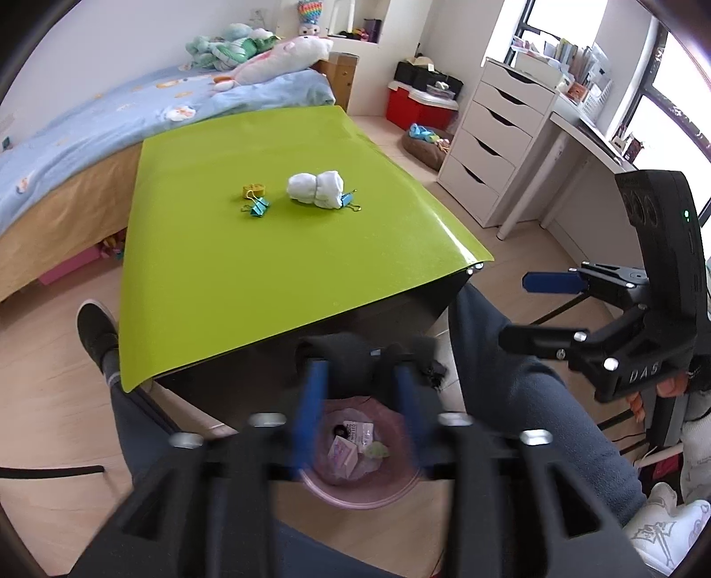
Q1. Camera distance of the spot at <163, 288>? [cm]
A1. It's roughly 22.8cm from the lens.

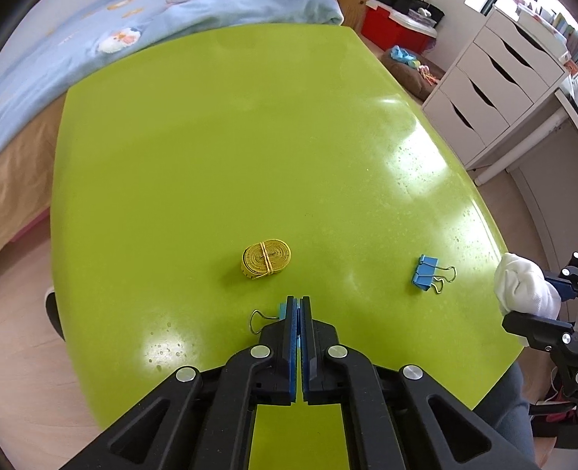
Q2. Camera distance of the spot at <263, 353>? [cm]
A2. It's roughly 7.5cm from the lens.

